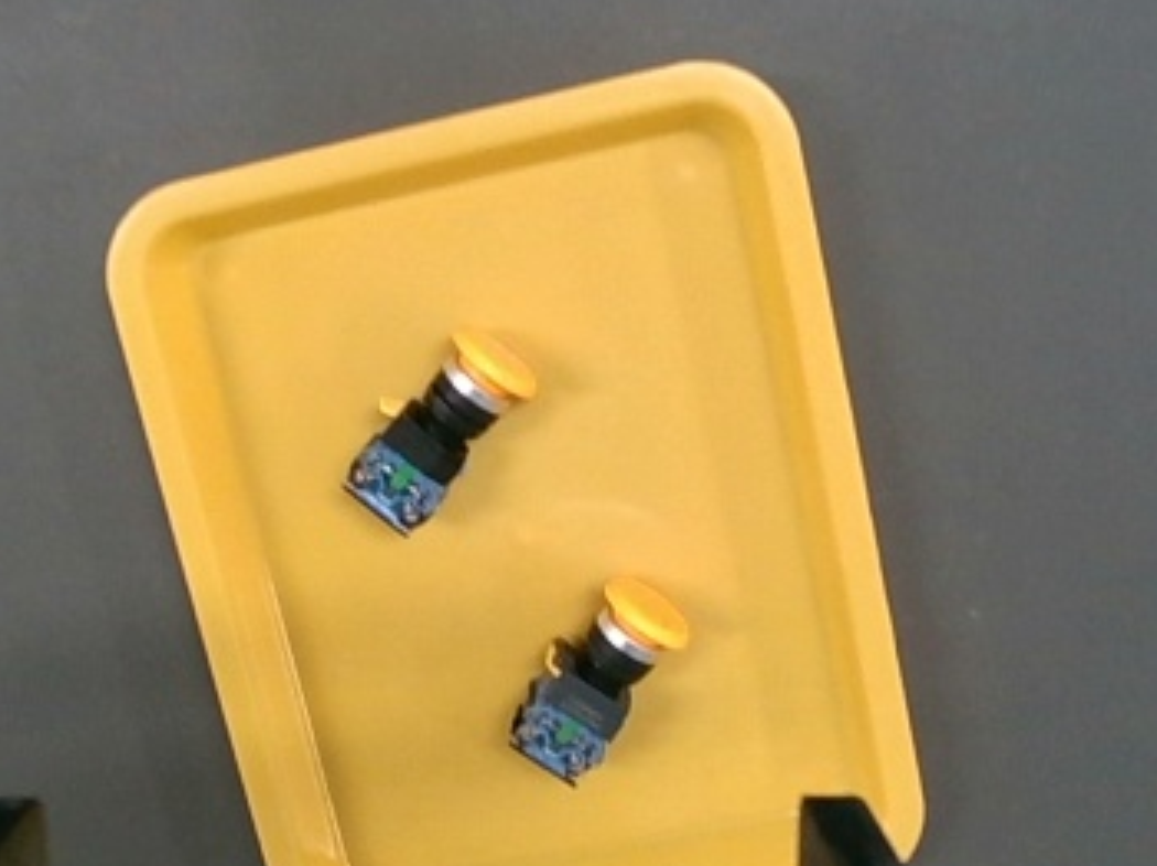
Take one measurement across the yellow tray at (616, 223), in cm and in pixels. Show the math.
Physical size ~ 26.4 cm
Edges: (198, 610), (857, 455)
Apparent size = sqrt((857 - 198)**2 + (610 - 455)**2) = 677 px
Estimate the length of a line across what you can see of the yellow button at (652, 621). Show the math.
Physical size ~ 3.7 cm
Edges: (607, 585), (682, 645)
Apparent size = sqrt((682 - 607)**2 + (645 - 585)**2) = 96 px
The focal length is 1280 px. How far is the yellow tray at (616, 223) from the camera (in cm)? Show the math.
Depth = focal length * physical size / apparent size = 1280 * 26.4 / 677 = 49.9 cm
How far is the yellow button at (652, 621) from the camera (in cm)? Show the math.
Depth = focal length * physical size / apparent size = 1280 * 3.7 / 96 = 49.3 cm
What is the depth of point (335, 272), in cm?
51.1
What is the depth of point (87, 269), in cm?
52.1
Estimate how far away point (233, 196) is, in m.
0.483
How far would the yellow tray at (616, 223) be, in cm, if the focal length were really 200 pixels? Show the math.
Depth = focal length * physical size / apparent size = 200 * 26.4 / 677 = 7.8 cm
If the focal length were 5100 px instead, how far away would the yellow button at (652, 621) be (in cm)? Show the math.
Depth = focal length * physical size / apparent size = 5100 * 3.7 / 96 = 196.6 cm
